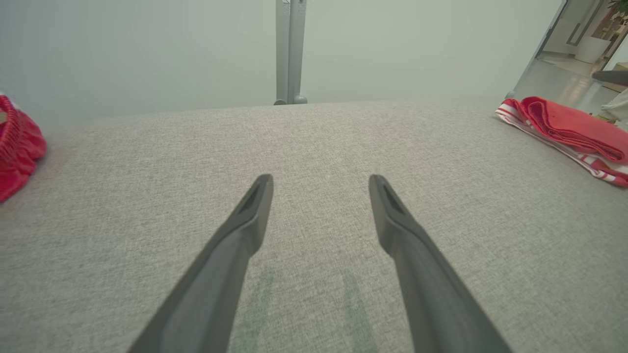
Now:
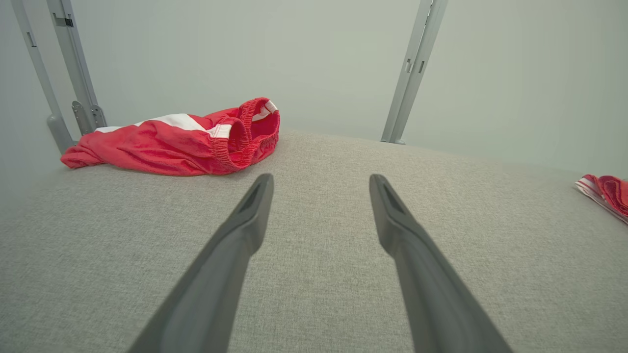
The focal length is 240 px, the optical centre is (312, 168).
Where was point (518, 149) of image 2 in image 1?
[420, 81]
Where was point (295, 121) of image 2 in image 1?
[150, 98]
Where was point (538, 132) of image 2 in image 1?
[436, 59]
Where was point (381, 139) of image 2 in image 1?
[277, 99]
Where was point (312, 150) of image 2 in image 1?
[123, 155]
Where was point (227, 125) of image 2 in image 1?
out of view
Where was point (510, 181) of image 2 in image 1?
[432, 128]
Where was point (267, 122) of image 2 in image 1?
[1, 126]
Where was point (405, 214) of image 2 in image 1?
on the gripper
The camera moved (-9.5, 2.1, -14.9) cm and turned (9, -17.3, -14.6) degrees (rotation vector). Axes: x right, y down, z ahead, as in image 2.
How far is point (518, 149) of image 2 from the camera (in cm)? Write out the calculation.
In image 1: (420, 81)
Lens distortion: too large to triangulate
Estimated depth ≈ 82.9 cm
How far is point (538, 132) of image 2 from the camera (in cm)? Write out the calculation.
In image 1: (436, 59)
Lens distortion: too large to triangulate
Estimated depth ≈ 79.2 cm
